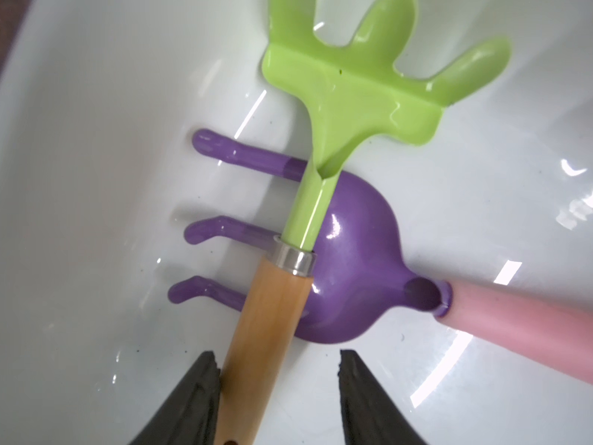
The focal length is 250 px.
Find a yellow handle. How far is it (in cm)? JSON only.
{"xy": [279, 292], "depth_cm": 9.0}
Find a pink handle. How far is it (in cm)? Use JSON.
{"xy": [544, 335], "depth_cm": 8.7}
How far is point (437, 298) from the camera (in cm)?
9.7
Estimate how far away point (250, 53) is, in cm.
10.5
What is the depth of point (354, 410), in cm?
7.6
